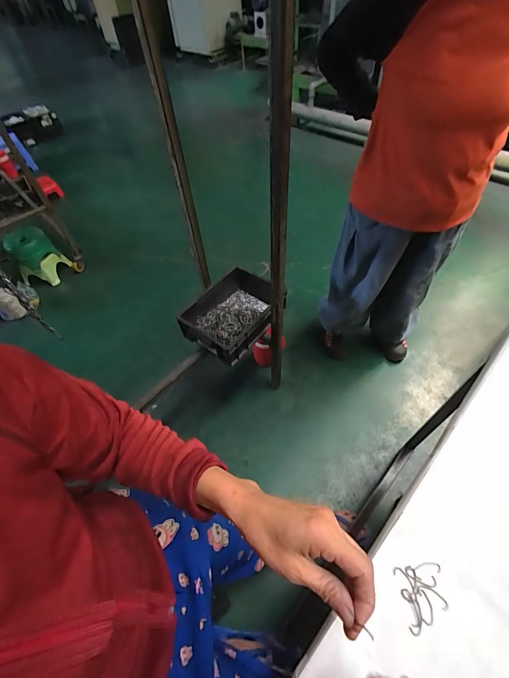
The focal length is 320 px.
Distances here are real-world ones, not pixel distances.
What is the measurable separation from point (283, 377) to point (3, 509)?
1205 millimetres

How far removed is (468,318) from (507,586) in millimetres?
1543

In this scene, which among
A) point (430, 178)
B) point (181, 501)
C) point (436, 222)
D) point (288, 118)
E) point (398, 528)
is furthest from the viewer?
point (436, 222)

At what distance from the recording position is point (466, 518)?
16.23 inches

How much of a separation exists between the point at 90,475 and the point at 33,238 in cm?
165.6

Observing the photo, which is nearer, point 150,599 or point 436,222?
point 150,599

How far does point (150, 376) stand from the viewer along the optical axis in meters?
1.492

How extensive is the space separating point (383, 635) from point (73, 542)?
0.342 meters

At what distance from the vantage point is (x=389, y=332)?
136.8 cm

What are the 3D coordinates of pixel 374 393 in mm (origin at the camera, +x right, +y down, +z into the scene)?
(515, 235, 1354)

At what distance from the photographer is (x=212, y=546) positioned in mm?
543

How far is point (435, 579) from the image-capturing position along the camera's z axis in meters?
0.374

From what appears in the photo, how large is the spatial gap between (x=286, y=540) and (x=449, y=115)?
881mm

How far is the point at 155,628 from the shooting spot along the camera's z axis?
35.8cm

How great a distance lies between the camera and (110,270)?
174.2 centimetres

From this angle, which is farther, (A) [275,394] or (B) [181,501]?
(A) [275,394]

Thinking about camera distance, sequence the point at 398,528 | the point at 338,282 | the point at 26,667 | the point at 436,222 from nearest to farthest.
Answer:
the point at 26,667 → the point at 398,528 → the point at 436,222 → the point at 338,282

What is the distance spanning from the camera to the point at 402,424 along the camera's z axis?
4.208 feet

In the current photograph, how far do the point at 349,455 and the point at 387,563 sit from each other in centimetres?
86.5

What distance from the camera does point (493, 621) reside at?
0.349 m

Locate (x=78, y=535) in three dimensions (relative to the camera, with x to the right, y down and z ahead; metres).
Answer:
(-0.157, 0.175, 0.281)

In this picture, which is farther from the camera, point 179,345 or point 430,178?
point 179,345

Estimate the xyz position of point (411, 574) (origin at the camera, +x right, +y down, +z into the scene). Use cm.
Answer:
(18.7, 28.2, 37.7)
